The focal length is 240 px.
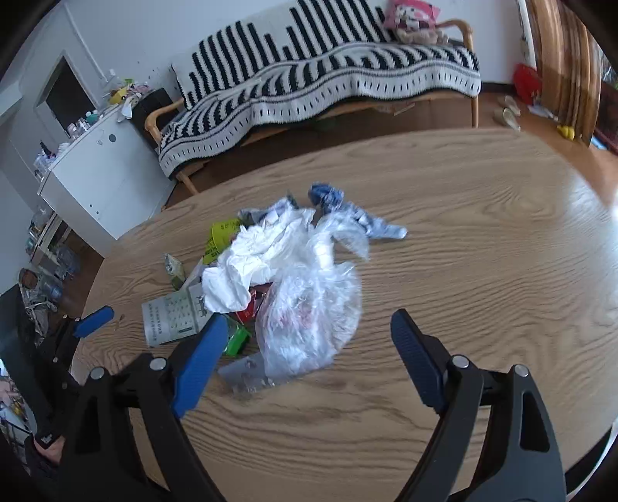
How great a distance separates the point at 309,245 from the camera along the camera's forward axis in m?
0.20

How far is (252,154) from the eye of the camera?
147.5 centimetres

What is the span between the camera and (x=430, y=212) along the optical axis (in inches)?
9.81

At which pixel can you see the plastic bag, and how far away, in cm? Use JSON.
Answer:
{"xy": [309, 317], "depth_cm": 18.0}

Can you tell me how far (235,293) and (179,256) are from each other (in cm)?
24.2

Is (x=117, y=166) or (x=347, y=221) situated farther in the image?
(x=117, y=166)

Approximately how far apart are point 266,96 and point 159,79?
1.21 metres

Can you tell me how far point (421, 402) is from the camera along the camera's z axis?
0.15 m

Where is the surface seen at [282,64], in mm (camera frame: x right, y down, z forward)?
(-154, -1057, 1012)

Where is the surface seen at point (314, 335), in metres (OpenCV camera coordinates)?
(0.003, 0.064, 0.176)

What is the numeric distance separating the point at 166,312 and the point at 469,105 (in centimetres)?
188.4

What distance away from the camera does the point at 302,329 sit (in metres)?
0.17

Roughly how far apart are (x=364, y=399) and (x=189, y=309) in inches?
7.87

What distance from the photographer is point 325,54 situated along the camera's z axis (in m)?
0.96

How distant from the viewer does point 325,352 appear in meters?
0.18

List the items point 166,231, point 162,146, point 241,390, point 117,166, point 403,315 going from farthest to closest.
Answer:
point 117,166, point 162,146, point 166,231, point 241,390, point 403,315

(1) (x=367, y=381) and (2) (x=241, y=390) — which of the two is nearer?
(1) (x=367, y=381)

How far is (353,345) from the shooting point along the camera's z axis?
0.20m
